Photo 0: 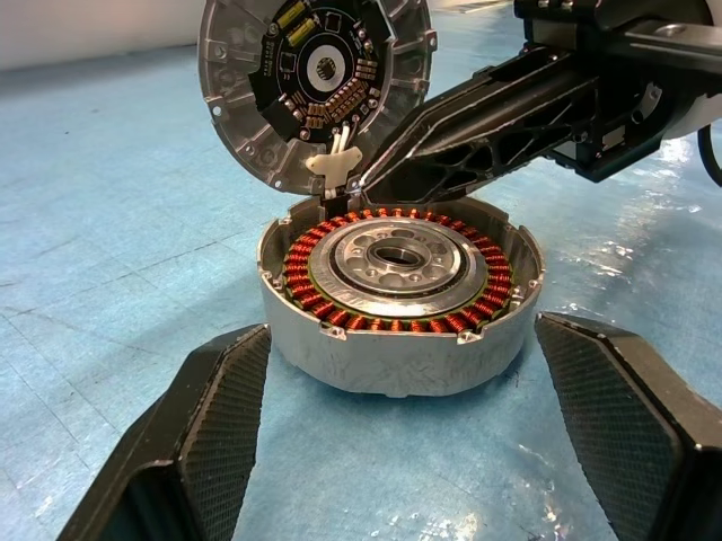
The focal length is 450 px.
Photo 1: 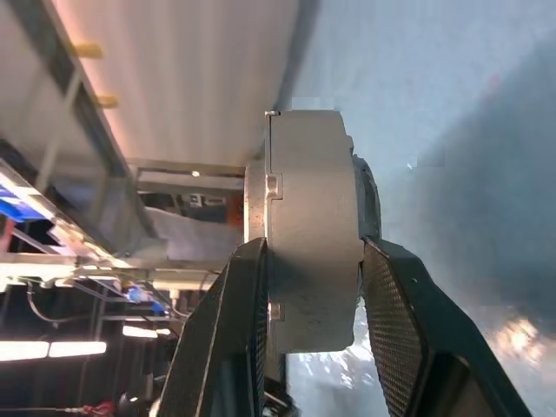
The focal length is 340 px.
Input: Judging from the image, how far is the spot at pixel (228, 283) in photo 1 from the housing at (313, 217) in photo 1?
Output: Around 3.0 cm, point to point.
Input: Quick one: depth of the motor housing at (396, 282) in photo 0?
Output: That's 13.9 cm.
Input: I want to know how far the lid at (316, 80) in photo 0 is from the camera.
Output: Maybe 15.8 cm.
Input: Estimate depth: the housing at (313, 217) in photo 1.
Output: About 9.1 cm from the camera.
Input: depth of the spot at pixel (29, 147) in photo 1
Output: Around 45.3 cm.
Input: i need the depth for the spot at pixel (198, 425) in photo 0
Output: Its depth is about 6.7 cm.
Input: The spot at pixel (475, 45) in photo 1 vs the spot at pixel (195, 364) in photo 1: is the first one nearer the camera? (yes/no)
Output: no
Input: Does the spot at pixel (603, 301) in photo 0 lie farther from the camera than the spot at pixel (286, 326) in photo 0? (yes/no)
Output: yes
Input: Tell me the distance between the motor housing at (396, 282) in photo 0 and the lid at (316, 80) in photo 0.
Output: About 7.8 cm apart.
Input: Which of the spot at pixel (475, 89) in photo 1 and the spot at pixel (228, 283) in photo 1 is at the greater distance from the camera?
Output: Probably the spot at pixel (475, 89) in photo 1.
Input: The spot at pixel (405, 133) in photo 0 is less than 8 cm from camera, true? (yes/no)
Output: no
